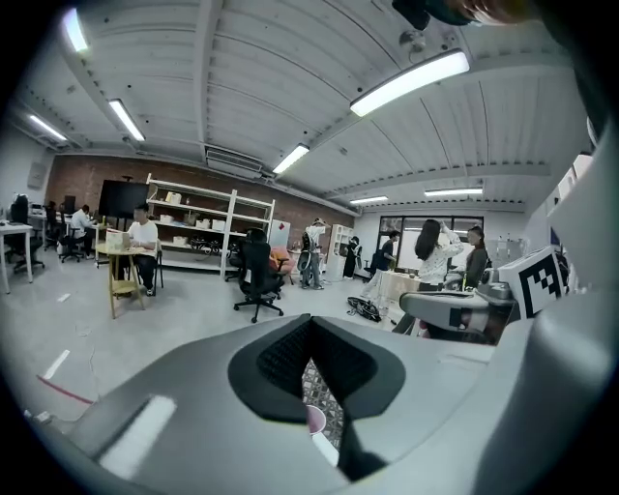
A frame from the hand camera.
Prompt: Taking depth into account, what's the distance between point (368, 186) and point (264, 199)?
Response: 2.93 meters

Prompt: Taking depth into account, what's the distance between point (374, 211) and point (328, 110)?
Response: 4.44 meters

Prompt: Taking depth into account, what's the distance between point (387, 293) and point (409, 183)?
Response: 2.39 meters

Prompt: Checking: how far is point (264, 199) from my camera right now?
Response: 4.06 meters

